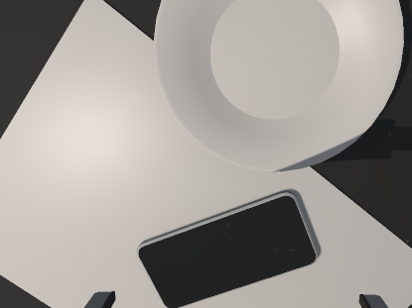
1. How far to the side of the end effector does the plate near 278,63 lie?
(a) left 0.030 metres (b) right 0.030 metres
b
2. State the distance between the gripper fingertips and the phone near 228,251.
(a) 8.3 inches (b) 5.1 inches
b
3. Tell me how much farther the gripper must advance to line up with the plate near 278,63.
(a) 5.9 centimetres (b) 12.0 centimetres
b
